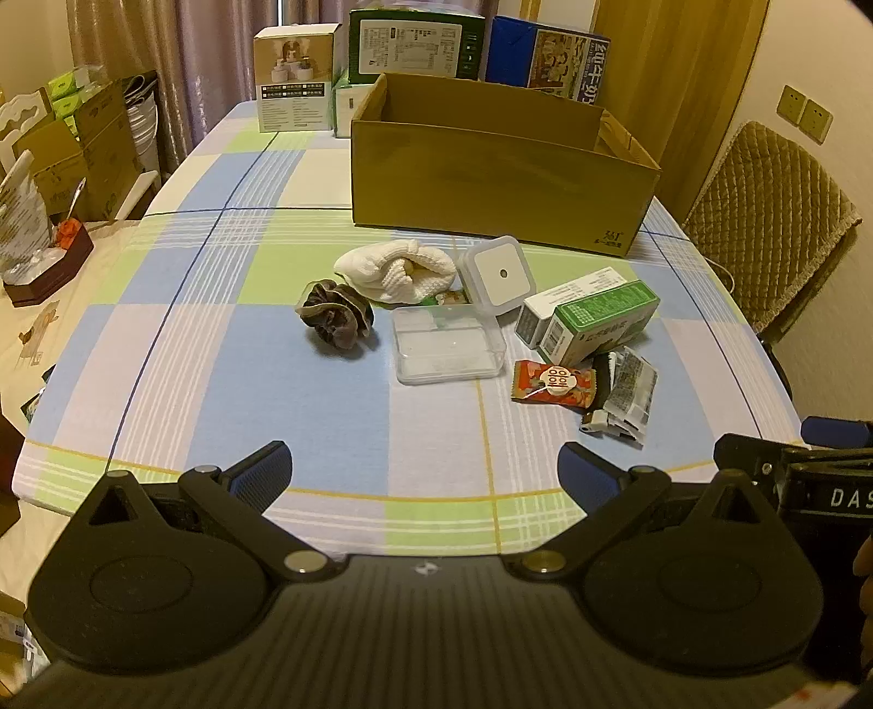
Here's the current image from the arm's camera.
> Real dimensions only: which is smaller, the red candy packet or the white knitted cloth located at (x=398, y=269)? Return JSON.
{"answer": "red candy packet"}
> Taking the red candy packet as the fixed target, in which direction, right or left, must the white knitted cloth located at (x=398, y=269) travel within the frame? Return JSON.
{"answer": "right"}
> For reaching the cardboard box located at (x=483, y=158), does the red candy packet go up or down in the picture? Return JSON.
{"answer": "up"}
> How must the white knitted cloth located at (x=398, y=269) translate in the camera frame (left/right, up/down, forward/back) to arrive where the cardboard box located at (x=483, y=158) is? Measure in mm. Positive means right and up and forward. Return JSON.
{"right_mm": 79, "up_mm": 121, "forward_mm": 33}
